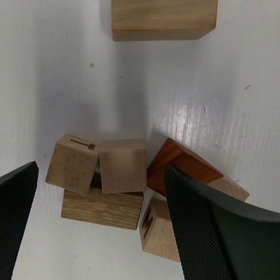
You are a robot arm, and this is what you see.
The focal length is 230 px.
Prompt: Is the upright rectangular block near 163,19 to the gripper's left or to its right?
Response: right

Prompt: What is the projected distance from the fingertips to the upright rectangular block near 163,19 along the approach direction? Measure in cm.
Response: 5.3

